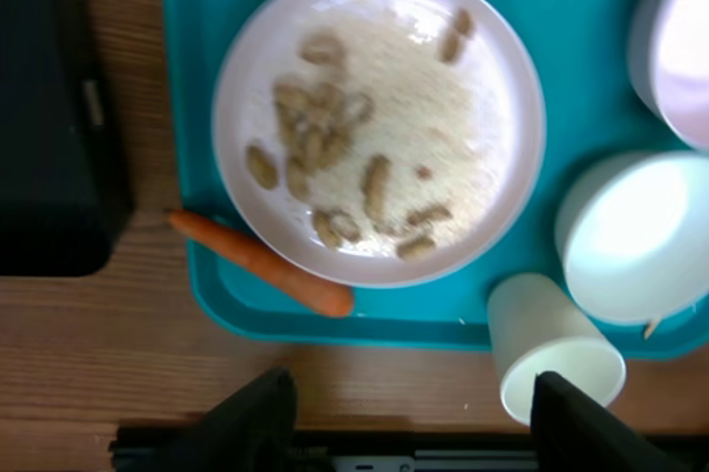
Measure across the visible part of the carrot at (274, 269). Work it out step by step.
Actual span ≈ 12.4 cm
Edges: (168, 215), (352, 309)
Apparent span = √((352 − 168)² + (309 − 215)²) = 207 px
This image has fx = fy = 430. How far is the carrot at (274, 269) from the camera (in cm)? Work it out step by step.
Depth = focal length × actual span / apparent span = 430 × 12.4 / 207 = 25.8 cm
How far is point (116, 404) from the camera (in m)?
0.342
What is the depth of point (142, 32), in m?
0.222
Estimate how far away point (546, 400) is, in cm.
8.6
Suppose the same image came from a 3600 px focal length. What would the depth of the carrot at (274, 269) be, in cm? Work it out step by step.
Depth = focal length × actual span / apparent span = 3600 × 12.4 / 207 = 215.7 cm
